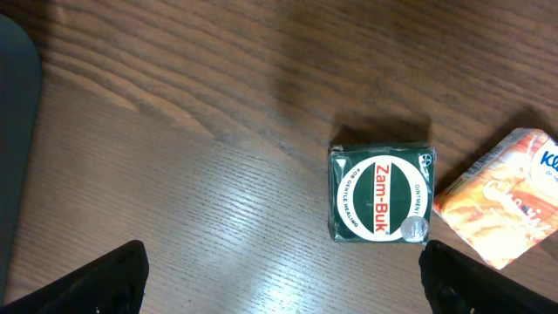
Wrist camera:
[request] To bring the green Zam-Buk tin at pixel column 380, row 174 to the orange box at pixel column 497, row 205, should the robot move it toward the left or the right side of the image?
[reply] right
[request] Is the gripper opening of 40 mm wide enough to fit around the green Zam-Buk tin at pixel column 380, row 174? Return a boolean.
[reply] False
